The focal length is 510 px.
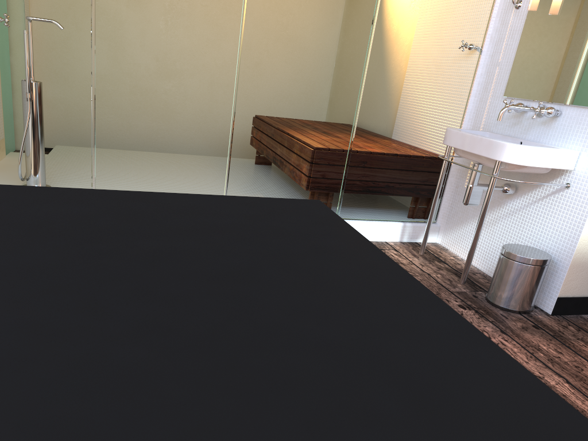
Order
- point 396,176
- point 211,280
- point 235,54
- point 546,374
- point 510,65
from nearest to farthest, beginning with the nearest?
point 211,280, point 546,374, point 235,54, point 510,65, point 396,176

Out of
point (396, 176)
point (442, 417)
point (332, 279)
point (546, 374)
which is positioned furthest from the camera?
point (396, 176)

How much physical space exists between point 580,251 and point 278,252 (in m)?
2.23

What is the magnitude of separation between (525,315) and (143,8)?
7.50ft

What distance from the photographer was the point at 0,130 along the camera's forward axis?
94.3 inches

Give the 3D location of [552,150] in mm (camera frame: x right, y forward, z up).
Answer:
(1126, 2220, 396)

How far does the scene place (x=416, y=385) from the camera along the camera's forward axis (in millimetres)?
298

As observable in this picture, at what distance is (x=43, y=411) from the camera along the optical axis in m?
0.24

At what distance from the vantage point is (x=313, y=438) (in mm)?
245

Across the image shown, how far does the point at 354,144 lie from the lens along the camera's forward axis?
2913mm

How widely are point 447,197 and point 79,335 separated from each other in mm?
3114

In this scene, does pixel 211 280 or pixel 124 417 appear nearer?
pixel 124 417

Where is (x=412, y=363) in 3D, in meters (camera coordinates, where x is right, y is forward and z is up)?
(0.07, 0.32, -0.08)

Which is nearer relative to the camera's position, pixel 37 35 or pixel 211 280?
pixel 211 280

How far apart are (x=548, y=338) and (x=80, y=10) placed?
253 cm

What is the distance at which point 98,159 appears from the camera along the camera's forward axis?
2564 millimetres

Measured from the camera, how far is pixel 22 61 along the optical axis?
2.32m

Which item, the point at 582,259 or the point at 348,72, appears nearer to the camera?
the point at 582,259

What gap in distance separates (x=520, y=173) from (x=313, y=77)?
1.19 metres

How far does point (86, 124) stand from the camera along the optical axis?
2490 millimetres

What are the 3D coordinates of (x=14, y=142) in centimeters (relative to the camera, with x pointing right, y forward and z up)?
(-133, 243, 47)

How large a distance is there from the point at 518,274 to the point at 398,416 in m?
2.26

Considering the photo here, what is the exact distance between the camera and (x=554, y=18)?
244cm
